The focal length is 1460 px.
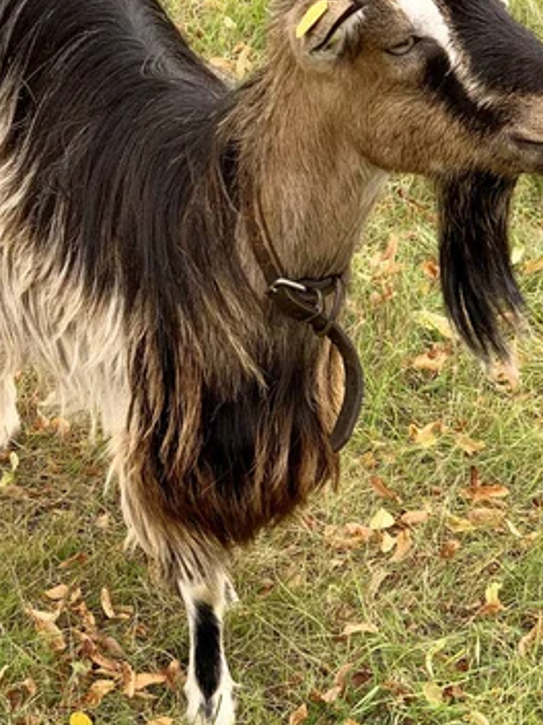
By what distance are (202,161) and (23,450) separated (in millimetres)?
1635

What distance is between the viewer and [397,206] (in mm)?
4895

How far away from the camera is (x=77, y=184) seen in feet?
10.7

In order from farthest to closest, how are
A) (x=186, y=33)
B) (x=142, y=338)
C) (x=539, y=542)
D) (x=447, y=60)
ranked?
(x=186, y=33)
(x=539, y=542)
(x=142, y=338)
(x=447, y=60)

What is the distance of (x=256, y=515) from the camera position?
126 inches

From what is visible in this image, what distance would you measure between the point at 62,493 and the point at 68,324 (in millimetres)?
963

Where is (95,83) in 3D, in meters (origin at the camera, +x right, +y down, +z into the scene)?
(-0.41, -0.65, 3.34)

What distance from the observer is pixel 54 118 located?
11.1 feet

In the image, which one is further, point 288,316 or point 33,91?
point 33,91

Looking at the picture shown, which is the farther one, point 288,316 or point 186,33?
point 186,33

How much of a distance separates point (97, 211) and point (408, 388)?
1511mm

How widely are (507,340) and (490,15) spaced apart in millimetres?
904

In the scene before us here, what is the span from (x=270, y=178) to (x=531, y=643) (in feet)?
5.37

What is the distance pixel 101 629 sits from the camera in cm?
386

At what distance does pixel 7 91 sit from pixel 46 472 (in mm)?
1237

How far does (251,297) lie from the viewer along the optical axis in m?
2.89

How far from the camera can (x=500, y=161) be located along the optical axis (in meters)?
2.55

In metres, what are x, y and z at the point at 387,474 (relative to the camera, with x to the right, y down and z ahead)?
(0.33, 0.32, 4.22)

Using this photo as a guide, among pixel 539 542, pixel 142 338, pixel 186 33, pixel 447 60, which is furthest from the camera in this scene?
pixel 186 33

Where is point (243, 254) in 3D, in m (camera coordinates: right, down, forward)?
(-0.05, -0.21, 2.86)

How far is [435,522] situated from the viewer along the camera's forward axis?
4109 mm

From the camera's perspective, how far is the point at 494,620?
3878mm

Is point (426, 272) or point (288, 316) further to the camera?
point (426, 272)
